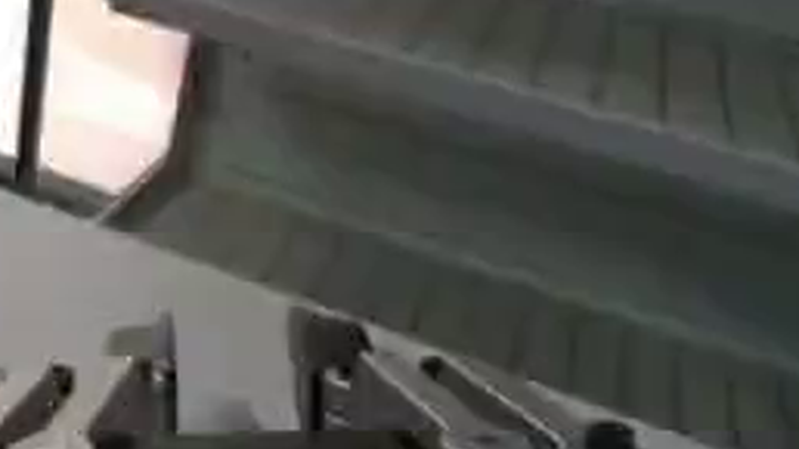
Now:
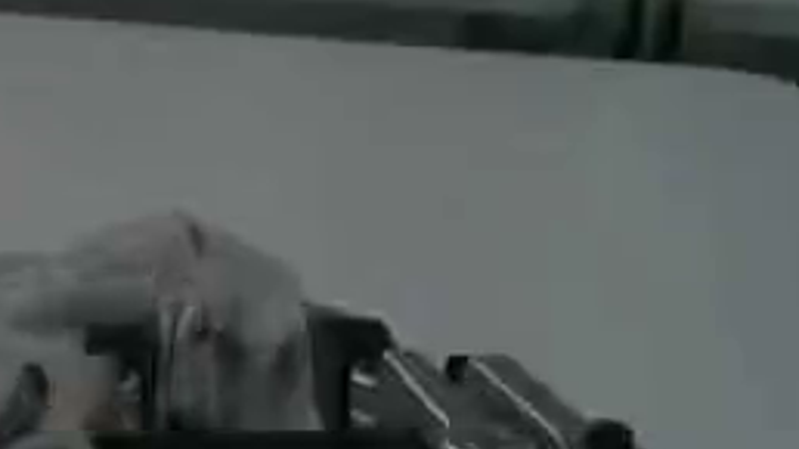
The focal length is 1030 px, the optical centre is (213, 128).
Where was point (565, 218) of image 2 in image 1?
out of view
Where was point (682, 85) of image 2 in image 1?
out of view
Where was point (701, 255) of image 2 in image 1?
out of view
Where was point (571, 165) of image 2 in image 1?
out of view
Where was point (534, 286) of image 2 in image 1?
out of view
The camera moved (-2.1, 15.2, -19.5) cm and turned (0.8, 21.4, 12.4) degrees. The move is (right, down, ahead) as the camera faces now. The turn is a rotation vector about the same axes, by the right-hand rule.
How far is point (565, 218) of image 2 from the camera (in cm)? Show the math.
In image 1: out of view, so can't triangulate
Depth ~ 40.3 cm
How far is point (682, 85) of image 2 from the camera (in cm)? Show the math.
In image 1: out of view, so can't triangulate
Depth ~ 59.6 cm
